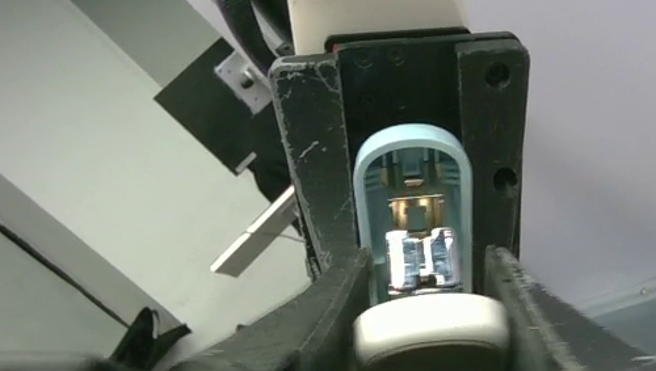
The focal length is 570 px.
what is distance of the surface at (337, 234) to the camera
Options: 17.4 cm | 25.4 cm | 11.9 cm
17.4 cm
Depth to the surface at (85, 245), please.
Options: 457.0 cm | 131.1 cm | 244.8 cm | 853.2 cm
244.8 cm
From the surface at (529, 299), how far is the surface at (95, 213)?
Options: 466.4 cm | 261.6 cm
261.6 cm
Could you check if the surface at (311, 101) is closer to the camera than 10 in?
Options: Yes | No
Yes
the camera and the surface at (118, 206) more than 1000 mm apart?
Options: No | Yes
Yes
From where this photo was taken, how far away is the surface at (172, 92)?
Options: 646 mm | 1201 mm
1201 mm
